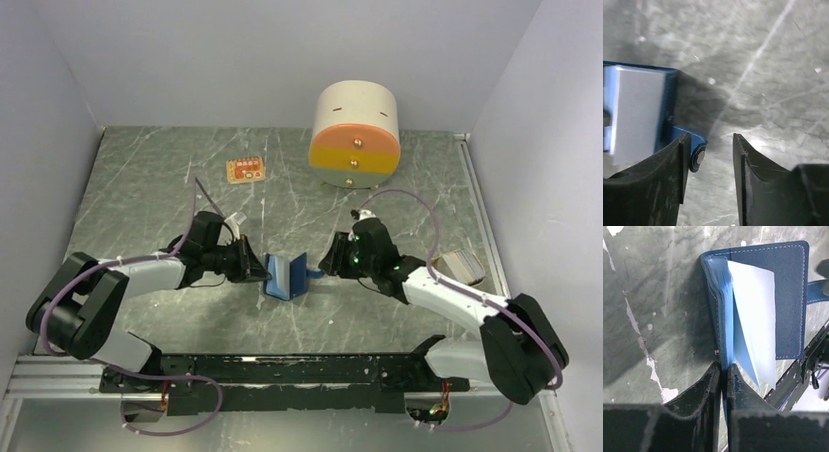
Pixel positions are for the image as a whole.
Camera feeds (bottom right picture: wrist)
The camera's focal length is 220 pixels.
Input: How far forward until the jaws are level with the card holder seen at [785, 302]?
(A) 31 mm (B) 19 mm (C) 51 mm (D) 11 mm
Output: (C) 51 mm
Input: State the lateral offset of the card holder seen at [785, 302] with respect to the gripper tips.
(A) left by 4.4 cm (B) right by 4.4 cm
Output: (B) right by 4.4 cm
